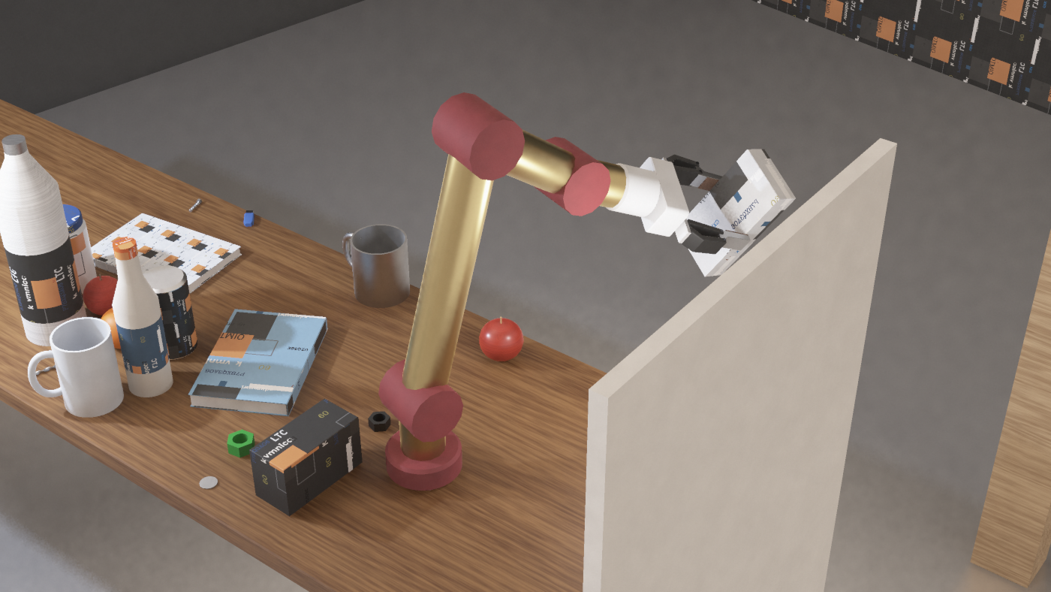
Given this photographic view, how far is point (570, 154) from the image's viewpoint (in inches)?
71.08

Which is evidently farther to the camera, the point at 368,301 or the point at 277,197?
the point at 277,197

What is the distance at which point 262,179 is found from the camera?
4111 millimetres

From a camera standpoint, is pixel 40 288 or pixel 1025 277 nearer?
pixel 40 288

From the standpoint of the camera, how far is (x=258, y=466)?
177.8 cm

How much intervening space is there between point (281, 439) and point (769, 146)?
2742 millimetres

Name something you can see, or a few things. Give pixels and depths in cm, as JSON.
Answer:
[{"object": "book", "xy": [259, 363], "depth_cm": 200.6}, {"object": "box", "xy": [306, 457], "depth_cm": 176.9}]

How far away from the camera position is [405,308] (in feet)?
7.052

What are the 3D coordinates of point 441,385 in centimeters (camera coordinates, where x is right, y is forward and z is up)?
(-10.2, 176.7, -10.9)

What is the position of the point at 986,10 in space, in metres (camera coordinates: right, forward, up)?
(1.412, 4.443, 0.876)

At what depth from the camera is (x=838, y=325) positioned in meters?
1.633

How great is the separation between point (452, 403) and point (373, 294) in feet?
1.344

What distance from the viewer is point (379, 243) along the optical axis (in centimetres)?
218.1

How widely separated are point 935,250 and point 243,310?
2.255m

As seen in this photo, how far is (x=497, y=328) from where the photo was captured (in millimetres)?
2012

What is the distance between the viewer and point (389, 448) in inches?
72.36

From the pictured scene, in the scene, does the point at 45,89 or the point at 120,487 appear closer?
the point at 120,487

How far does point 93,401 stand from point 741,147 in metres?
2.683
